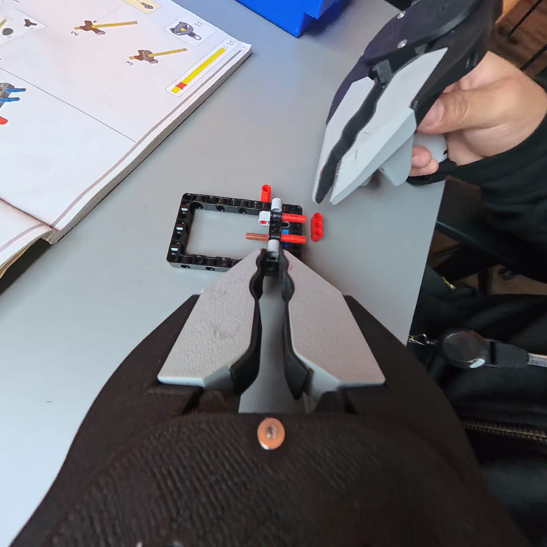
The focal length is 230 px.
Tell me the distance from the viewpoint to the open instruction booklet at (89, 89).
A) 0.181 m
B) 0.310 m

A

Give the depth of point (181, 112) relative to the camera.
A) 0.112 m
B) 0.193 m
C) 0.065 m

B

I need to know which of the short red beam at (317, 226) and the blue bin at (296, 14) is farther from the camera.
A) the blue bin
B) the short red beam

A

